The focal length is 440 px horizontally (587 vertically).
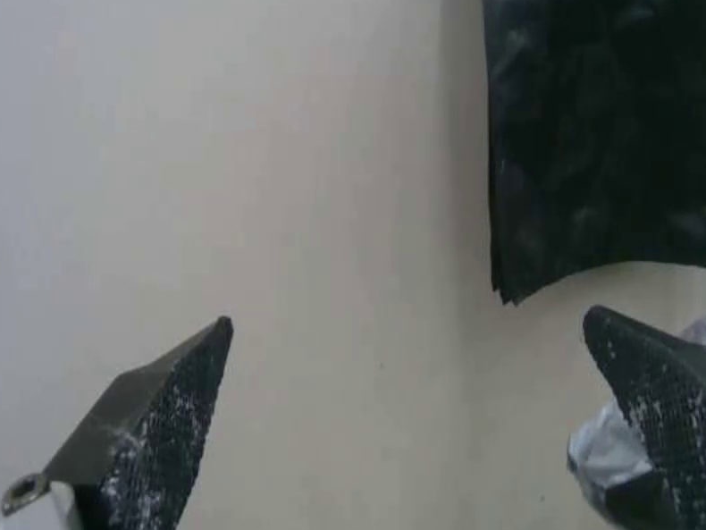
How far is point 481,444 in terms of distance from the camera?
1.612 ft

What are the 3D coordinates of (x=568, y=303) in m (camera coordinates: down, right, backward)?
(0.032, 0.237, -0.464)

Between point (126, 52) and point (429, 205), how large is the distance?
0.992 ft

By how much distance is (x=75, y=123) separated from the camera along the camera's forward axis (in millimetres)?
424

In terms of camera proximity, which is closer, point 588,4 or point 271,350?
point 588,4

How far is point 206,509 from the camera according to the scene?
1.648 ft

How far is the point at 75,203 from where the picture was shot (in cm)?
43.8

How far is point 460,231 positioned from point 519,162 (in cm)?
8.3

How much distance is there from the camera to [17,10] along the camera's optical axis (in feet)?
1.331

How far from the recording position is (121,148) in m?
0.428

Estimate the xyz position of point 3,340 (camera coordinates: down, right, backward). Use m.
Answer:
(0.060, -0.363, -0.464)

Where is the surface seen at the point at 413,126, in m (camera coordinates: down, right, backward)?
(-0.100, 0.059, -0.421)

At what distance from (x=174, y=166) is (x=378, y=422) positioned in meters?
0.290

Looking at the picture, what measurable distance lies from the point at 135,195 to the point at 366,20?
0.839 ft

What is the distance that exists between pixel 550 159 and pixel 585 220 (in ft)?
0.207

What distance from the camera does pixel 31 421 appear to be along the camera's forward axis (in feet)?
1.576

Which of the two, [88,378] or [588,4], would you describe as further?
[88,378]

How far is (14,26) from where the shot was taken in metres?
0.408

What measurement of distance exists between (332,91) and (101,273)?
271 mm

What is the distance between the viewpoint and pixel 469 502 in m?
0.509
